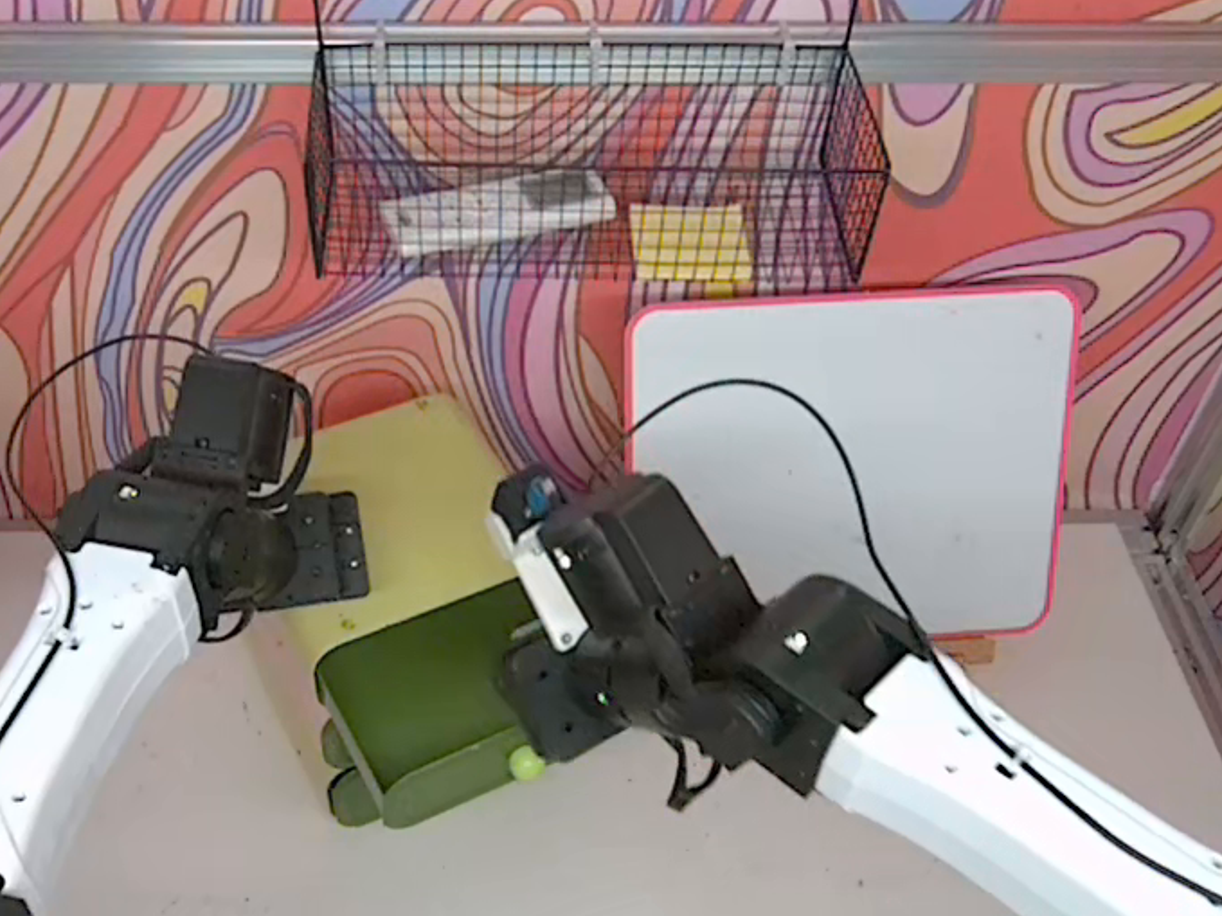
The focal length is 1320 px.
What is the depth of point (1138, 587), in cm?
118.7
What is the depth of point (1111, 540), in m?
1.220
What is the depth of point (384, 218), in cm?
88.7
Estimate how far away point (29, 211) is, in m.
1.024
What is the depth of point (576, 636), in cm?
69.1
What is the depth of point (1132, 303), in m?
1.097
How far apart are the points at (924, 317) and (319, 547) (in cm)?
51.1
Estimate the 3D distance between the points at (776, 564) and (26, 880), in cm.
69.1
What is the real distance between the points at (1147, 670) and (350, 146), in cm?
78.3
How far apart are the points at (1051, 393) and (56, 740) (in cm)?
80.0
